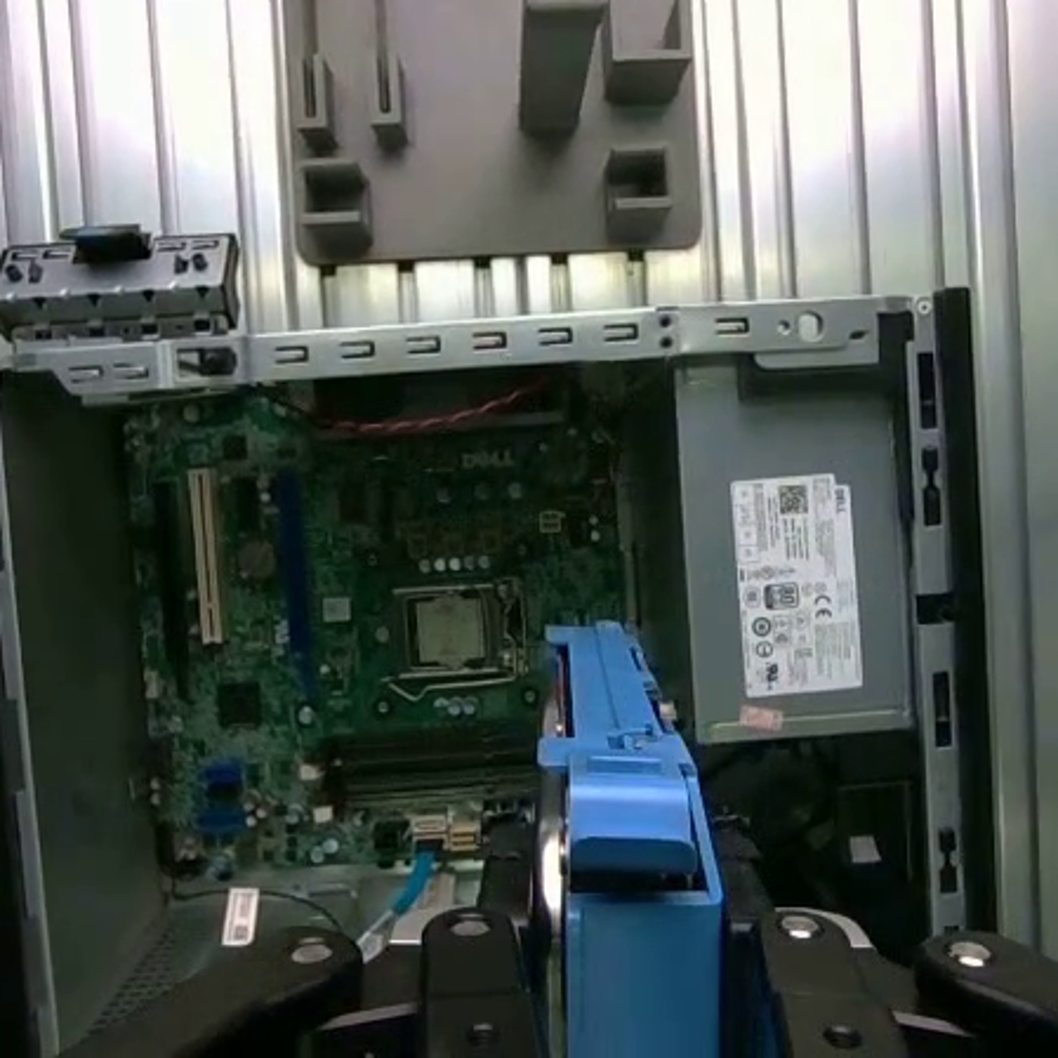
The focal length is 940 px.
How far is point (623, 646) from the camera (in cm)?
23.7
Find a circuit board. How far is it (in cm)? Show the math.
Position in the image: (352, 592)
Endpoints: (142, 639), (626, 604)
Apparent size = √((626 - 142)² + (639 - 604)²) = 485 px
Real size ≈ 24.4 cm
Depth = focal length × real size / apparent size = 940 × 24.4 / 485 = 47.3 cm
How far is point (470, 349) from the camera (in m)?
0.31
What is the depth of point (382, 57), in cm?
45.2
